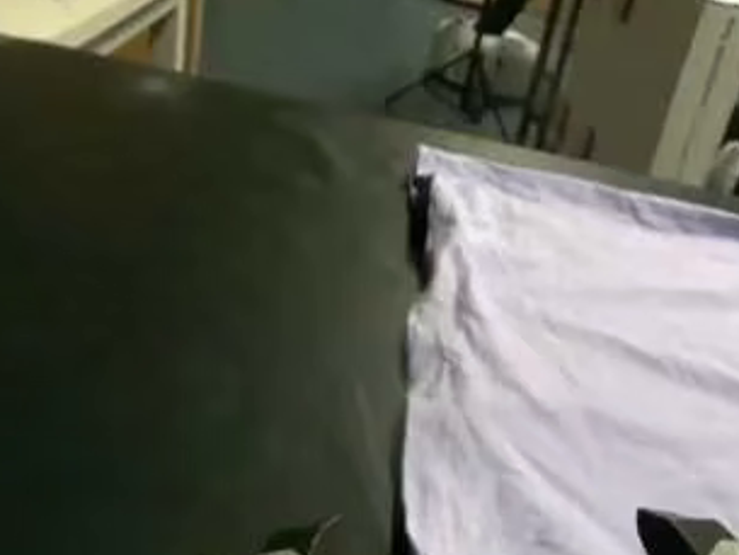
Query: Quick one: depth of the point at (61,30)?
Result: Around 72.2 centimetres.
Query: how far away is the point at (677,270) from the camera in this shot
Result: Around 49.8 centimetres.
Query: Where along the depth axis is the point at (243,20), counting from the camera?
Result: Around 421.6 centimetres.
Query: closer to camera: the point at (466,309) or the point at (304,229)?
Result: The point at (466,309).
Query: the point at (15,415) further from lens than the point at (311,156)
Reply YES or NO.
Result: NO.
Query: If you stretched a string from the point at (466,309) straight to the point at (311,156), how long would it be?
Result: Around 21.1 centimetres.
